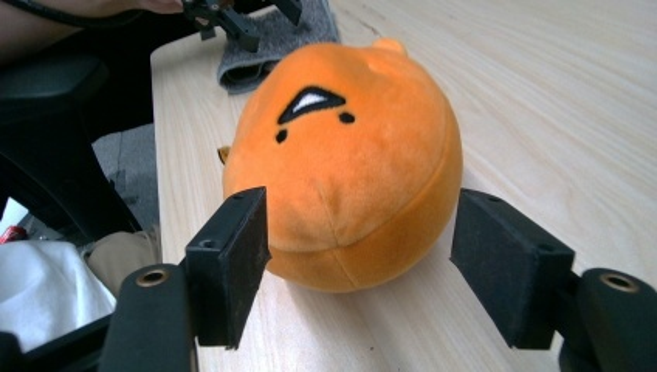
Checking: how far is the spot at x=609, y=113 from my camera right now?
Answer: Around 237mm.
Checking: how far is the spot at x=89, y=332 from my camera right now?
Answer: Around 64mm.
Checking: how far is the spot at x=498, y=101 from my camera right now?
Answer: Around 268mm.
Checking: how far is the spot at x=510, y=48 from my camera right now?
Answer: Around 314mm.
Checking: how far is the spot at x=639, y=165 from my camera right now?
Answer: Around 205mm.
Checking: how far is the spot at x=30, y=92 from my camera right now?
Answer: Around 322mm.
